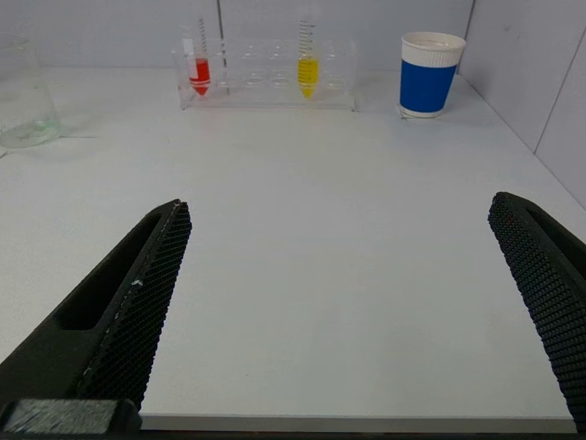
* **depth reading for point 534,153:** 445 millimeters
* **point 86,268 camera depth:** 309 millimeters
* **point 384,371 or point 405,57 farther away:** point 405,57
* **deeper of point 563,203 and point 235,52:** point 235,52
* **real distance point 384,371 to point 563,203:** 268 millimeters
